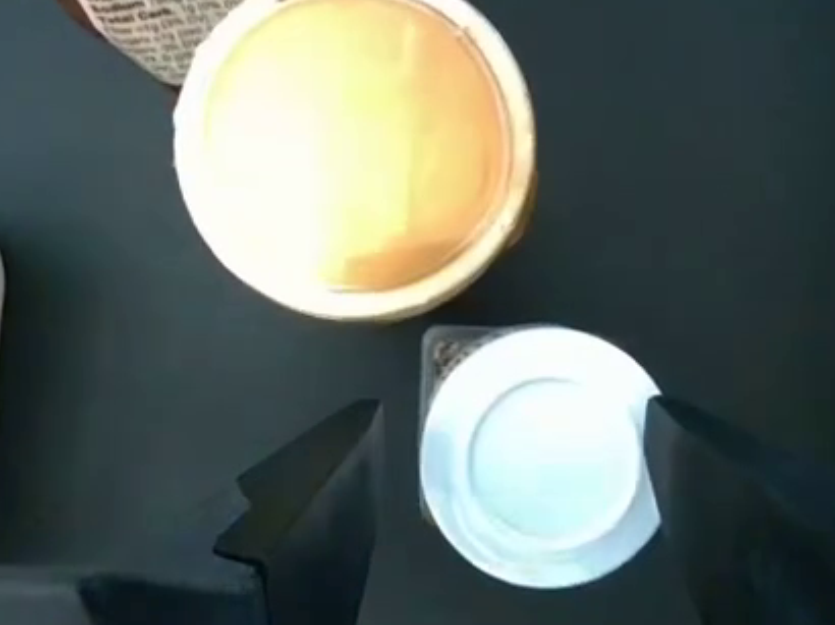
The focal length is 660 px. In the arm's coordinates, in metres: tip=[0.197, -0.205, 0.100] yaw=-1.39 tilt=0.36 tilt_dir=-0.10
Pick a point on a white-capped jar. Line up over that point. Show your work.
White-capped jar: pixel (540, 455)
Where the gripper would land: (504, 429)
Offset right in the image ≈ 0.006 m
Offset up in the image ≈ -0.004 m
Image right, in the arm's axes = (cos(yaw), sin(yaw)) = (cos(-1.39), sin(-1.39)) = (0.180, -0.984)
Image up, in the arm's axes = (-sin(yaw), cos(yaw)) = (0.984, 0.180)
Move = offset right · image right + offset up · image up = 0.006 · (0.180, -0.984) + (-0.004) · (0.984, 0.180) = (-0.003, -0.007) m
Goal = tip + move = (0.197, -0.205) + (-0.003, -0.007) = (0.194, -0.212) m
Distance to move = √((-0.003)² + (-0.007)²) = 0.008 m
Already lined up (within 0.02 m)? 0.008 < 0.02, so yes
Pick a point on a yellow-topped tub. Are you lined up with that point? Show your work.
Yellow-topped tub: pixel (355, 137)
Where the gripper would land: (504, 429)
Offset right in the image ≈ -0.025 m
Offset up in the image ≈ 0.049 m
Image right, in the arm's axes = (cos(yaw), sin(yaw)) = (cos(-1.39), sin(-1.39)) = (0.180, -0.984)
Image up, in the arm's axes = (-sin(yaw), cos(yaw)) = (0.984, 0.180)
Move = offset right · image right + offset up · image up = -0.025 · (0.180, -0.984) + 0.049 · (0.984, 0.180) = (0.044, 0.033) m
Goal = tip + move = (0.197, -0.205) + (0.044, 0.033) = (0.241, -0.172) m
Distance to move = √(0.044² + 0.033²) = 0.055 m
Lined up (within 0.02 m)? 0.055 ≥ 0.02, so no
